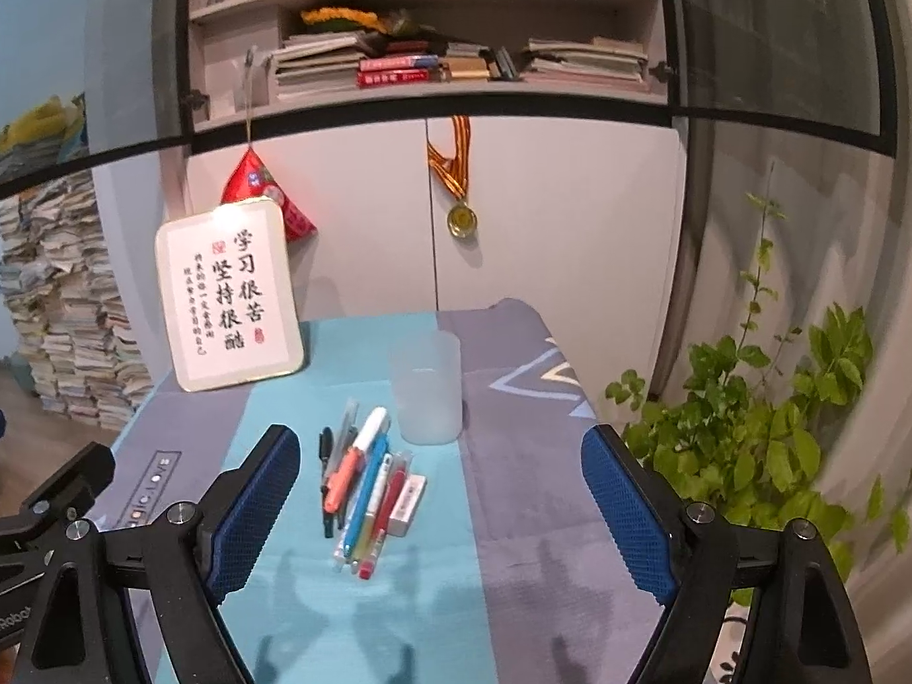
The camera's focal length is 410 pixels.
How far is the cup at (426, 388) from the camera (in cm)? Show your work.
Real span ≈ 6.5 cm
Edges: (392, 390), (462, 386)
Span in pixels = sqrt((462 - 392)^2 + (390 - 386)^2) = 70 px
Distance = focal length * real span / span in pixels = 410 * 6.5 / 70 = 38.1 cm
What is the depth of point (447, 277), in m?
0.817
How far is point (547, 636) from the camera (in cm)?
20.8
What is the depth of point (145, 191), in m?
0.651
